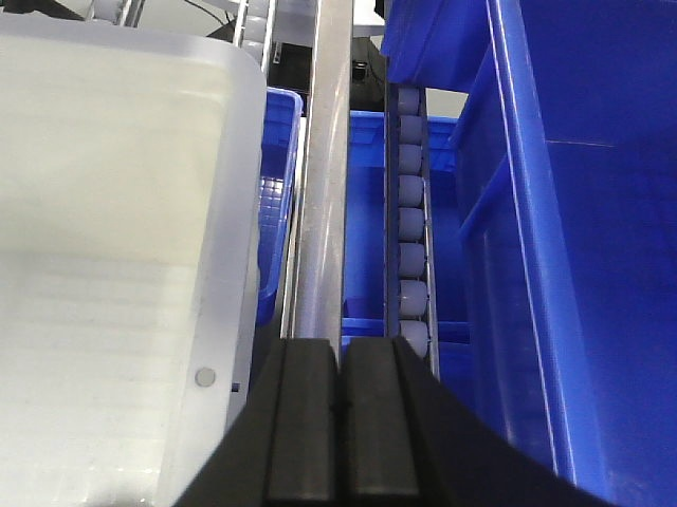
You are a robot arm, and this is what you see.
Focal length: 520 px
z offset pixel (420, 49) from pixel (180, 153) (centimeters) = 18.5
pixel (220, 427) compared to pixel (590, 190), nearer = pixel (220, 427)
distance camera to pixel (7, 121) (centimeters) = 27.7
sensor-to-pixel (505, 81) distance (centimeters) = 31.6
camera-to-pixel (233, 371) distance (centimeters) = 17.3
